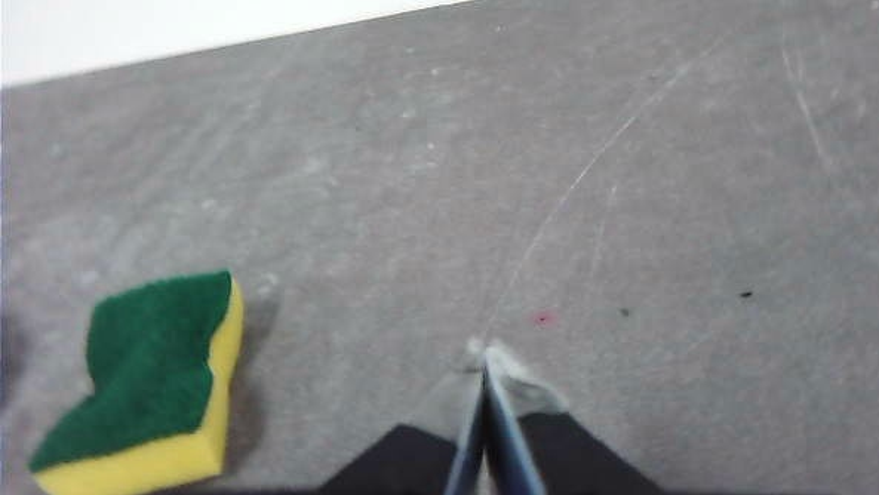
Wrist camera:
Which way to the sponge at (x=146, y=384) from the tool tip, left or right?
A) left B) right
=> A
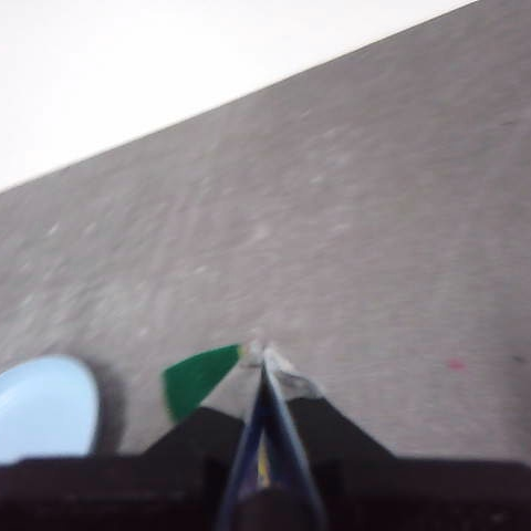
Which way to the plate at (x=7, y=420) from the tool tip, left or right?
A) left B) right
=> A
